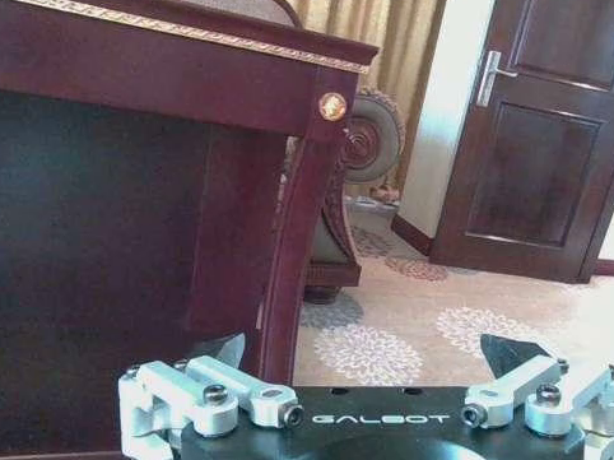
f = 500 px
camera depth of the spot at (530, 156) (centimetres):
226
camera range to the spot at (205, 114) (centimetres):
72
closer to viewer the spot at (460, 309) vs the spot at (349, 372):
spot at (349, 372)
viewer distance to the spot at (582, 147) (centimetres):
227
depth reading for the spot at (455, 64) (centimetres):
237
